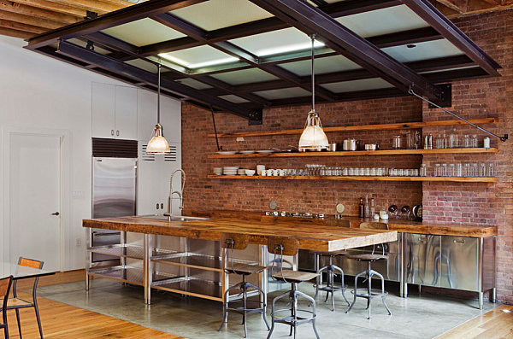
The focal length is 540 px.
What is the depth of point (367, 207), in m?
8.133
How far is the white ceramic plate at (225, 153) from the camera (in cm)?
979.7
